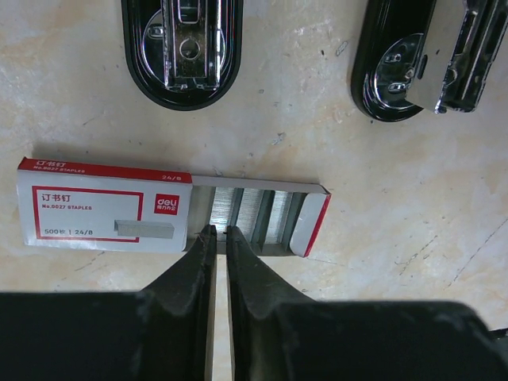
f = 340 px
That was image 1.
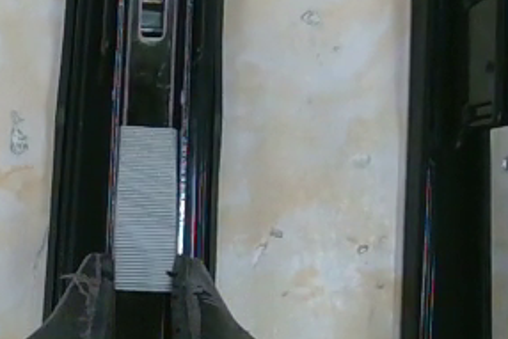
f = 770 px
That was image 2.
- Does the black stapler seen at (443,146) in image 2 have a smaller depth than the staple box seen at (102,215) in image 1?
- No
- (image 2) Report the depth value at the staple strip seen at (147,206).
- 15.9 centimeters
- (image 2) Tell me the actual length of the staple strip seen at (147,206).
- 3.4 centimeters
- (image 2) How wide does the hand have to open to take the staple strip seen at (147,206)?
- 1.3 centimeters
